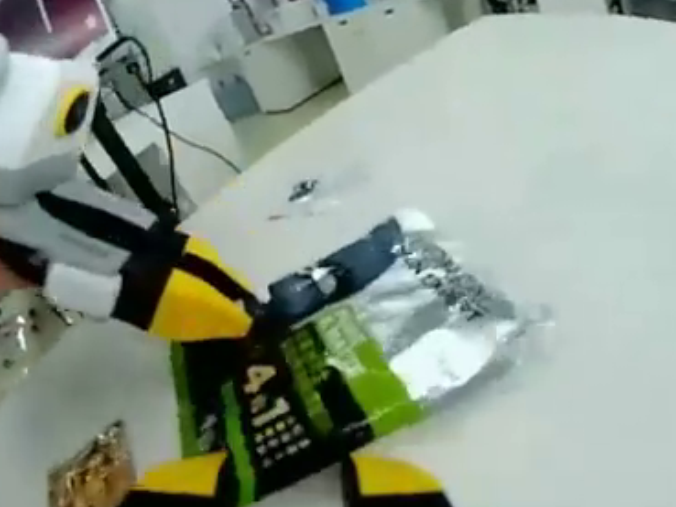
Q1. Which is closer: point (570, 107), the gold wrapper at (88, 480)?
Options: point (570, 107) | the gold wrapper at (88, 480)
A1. the gold wrapper at (88, 480)

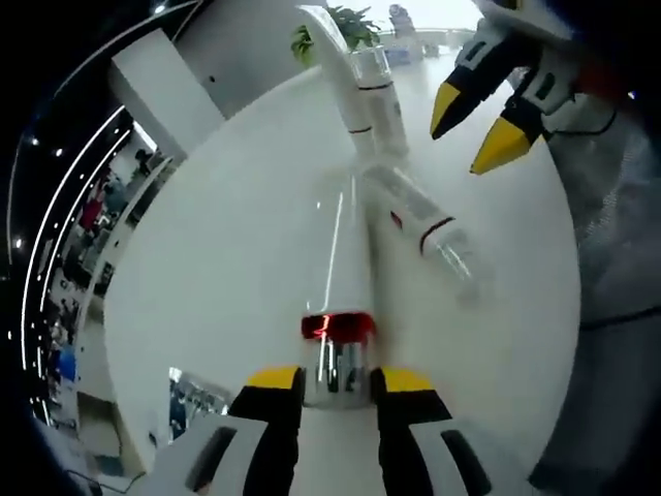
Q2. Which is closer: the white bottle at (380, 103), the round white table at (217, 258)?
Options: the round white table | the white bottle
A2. the white bottle

